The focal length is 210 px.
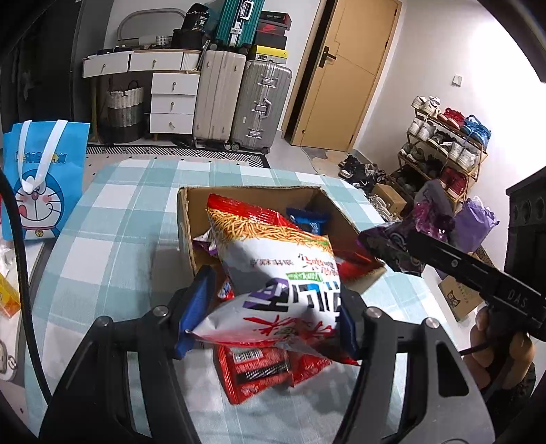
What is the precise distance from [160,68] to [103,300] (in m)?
1.846

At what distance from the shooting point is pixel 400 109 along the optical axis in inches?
81.40

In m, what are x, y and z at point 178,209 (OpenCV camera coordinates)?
(-0.130, -0.016, 0.274)

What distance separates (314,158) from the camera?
2.391m

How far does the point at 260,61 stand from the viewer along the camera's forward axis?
1397 mm

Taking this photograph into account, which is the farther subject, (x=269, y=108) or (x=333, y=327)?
(x=269, y=108)

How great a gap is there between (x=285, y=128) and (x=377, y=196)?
1456mm

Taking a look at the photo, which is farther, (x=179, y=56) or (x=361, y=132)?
(x=361, y=132)

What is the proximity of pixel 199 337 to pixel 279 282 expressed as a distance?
4.1 cm

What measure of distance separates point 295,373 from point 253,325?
0.684ft

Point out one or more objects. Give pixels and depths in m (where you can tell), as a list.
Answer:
- shoe rack (443, 143): 1.311 m
- blue packet (308, 219): 0.360 m
- door (346, 74): 2.075 m
- blue Doraemon bag (43, 177)
- open cardboard box (186, 219): 0.235 m
- red packet (259, 370): 0.210 m

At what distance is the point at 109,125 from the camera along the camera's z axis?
1488 mm

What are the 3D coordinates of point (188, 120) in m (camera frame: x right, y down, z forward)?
(-0.750, -0.898, 1.626)

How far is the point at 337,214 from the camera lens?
1.110ft

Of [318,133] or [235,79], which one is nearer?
[235,79]

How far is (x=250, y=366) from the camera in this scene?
21.2cm

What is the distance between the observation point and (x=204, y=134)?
1745mm

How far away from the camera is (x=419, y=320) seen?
356 mm
